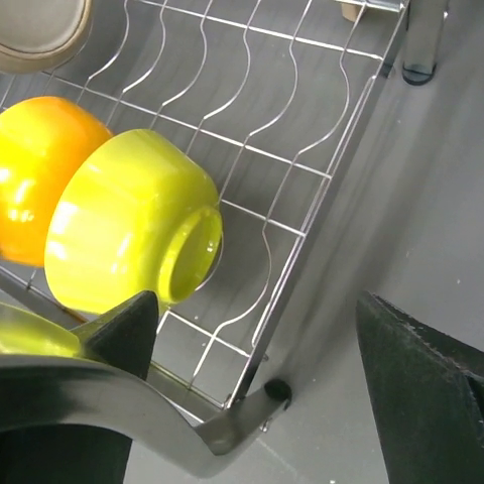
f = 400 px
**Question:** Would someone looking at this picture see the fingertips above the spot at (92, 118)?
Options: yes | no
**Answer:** no

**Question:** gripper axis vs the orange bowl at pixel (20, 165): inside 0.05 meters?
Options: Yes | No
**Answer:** No

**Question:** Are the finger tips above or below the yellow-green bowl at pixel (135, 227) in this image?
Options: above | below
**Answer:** below

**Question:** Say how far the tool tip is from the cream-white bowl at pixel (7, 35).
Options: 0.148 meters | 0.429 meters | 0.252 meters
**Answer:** 0.252 meters

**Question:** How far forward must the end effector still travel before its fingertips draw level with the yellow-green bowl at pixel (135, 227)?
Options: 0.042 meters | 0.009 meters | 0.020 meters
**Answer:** 0.042 meters

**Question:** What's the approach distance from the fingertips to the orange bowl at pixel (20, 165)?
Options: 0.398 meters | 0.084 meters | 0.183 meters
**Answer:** 0.084 meters

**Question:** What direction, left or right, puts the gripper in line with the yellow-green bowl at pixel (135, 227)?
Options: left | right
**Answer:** left

